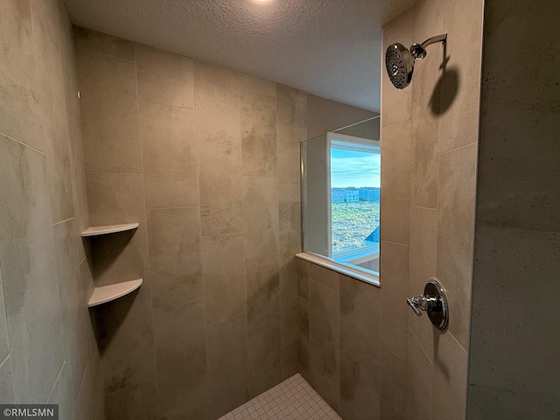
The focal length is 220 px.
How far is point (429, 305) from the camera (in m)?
0.799
